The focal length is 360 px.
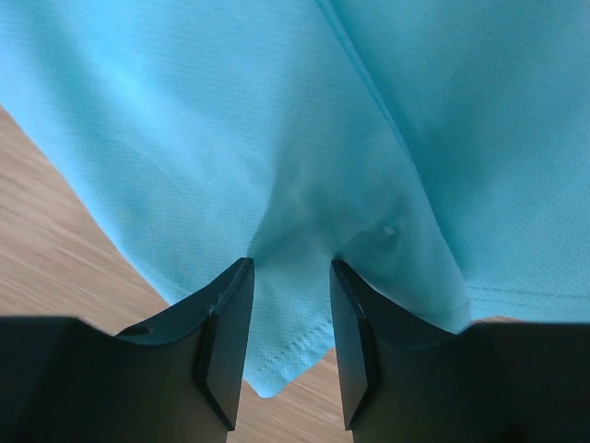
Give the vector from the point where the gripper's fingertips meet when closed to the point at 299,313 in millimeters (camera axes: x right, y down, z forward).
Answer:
(4, 23, 10)

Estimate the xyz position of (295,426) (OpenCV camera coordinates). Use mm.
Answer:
(-1, 139, 242)

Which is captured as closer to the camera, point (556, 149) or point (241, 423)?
point (556, 149)

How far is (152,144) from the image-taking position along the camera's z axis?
0.14 meters

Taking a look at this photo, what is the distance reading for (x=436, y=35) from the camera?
97 mm

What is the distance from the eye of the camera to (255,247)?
0.15 metres

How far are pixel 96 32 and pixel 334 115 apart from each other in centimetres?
8.2

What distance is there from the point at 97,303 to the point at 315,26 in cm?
21.5

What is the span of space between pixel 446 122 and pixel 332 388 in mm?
161

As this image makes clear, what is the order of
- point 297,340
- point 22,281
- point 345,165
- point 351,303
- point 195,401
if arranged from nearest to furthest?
point 195,401 → point 351,303 → point 345,165 → point 297,340 → point 22,281

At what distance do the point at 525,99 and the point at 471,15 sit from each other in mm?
28

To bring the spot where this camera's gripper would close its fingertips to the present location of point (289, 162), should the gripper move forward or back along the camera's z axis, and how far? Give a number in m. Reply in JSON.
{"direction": "back", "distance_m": 0.028}

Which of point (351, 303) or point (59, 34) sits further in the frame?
point (59, 34)

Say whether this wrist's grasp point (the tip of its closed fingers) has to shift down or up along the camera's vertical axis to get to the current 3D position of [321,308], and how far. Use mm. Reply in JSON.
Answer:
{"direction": "down", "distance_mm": 20}

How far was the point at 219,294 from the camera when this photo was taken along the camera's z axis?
0.10m

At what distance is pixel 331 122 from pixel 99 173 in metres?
0.09

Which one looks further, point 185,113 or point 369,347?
point 185,113

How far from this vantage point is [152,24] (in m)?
0.11

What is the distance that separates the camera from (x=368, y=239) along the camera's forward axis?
5.15 inches

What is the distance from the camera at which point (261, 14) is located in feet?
0.32

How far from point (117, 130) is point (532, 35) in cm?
13.5

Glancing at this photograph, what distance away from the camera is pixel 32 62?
122 mm

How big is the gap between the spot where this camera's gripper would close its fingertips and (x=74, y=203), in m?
0.12

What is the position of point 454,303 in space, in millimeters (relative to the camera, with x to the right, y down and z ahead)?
(57, 30, 130)

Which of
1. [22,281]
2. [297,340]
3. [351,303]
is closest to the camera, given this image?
[351,303]

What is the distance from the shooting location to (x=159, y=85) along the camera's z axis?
11.7cm

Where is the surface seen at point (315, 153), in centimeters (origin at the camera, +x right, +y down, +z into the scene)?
(0.6, -2.2, 11.7)
